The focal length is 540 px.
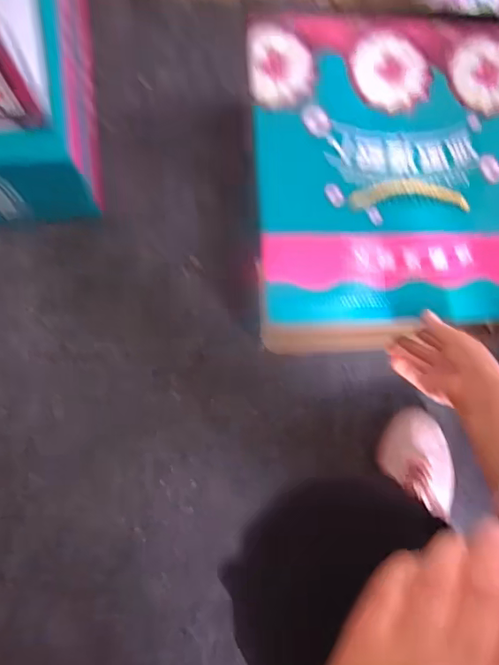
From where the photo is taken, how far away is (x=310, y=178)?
2.043 feet

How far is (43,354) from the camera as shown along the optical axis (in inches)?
27.92

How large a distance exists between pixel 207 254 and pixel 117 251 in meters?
0.113

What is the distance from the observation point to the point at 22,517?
0.648 meters

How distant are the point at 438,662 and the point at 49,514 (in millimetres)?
572

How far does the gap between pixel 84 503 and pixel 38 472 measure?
0.066m

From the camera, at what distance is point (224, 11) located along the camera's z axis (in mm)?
849

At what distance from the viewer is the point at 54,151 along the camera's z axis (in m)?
0.624

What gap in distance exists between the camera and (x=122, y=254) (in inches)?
28.89

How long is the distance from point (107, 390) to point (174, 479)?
14.0 centimetres

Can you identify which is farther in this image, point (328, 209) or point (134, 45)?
point (134, 45)

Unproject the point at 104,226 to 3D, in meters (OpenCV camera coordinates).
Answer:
(-0.183, -0.131, 0.740)

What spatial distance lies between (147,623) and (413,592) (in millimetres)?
540

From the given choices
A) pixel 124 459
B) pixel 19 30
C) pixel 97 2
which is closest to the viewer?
pixel 19 30

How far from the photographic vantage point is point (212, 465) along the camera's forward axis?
2.257 ft

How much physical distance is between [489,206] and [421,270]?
4.60 inches

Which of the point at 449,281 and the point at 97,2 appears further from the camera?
the point at 97,2

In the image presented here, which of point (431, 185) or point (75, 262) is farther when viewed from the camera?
point (75, 262)

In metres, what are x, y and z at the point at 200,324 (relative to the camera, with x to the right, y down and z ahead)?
(-0.063, -0.007, 0.724)

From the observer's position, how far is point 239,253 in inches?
29.54

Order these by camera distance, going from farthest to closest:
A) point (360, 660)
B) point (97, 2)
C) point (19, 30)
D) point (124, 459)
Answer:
point (97, 2), point (124, 459), point (19, 30), point (360, 660)

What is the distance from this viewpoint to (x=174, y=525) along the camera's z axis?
66.7 centimetres

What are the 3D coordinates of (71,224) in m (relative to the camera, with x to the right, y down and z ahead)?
(-0.224, -0.132, 0.740)
